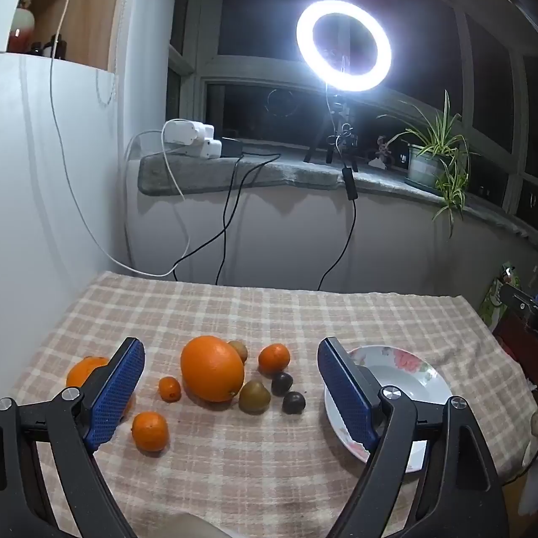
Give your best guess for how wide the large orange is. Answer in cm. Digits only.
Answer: 6.6
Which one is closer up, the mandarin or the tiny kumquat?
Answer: mandarin
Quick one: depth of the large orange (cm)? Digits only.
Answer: 24.0
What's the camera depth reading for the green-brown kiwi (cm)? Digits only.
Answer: 24.2
